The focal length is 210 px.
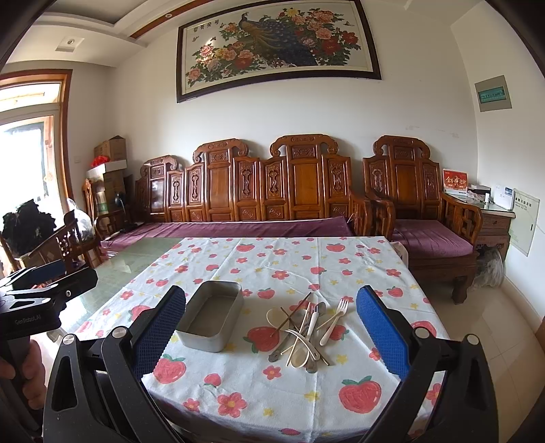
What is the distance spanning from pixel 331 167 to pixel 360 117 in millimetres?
494

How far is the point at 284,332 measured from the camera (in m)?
0.445

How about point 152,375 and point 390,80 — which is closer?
point 152,375

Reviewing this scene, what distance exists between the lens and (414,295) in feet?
1.584

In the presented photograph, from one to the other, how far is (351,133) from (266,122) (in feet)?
2.250

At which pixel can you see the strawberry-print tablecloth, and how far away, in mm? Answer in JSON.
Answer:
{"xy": [283, 391], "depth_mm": 298}

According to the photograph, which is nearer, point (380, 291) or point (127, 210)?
point (380, 291)

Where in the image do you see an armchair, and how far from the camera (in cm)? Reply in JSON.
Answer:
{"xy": [426, 211], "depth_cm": 133.3}

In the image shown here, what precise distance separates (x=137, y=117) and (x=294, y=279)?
232.3 cm

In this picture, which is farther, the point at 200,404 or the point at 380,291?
the point at 380,291

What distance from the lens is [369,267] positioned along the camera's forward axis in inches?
26.07

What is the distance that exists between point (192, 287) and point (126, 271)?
0.395m

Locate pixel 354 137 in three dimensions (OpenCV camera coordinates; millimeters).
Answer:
(648, -720, 1433)

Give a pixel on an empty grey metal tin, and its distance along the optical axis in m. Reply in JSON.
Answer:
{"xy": [212, 321], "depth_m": 0.491}

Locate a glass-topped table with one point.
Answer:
(135, 256)

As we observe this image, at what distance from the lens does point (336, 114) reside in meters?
1.404

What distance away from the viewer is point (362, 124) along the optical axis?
1.383m

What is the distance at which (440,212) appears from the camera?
1.271m

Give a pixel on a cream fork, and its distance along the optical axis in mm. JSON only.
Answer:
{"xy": [336, 321], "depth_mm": 450}

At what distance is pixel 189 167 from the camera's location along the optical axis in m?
1.743

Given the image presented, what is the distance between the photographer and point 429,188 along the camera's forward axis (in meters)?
1.307

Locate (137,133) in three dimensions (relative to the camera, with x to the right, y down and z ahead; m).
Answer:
(-1.458, -1.048, 1.769)
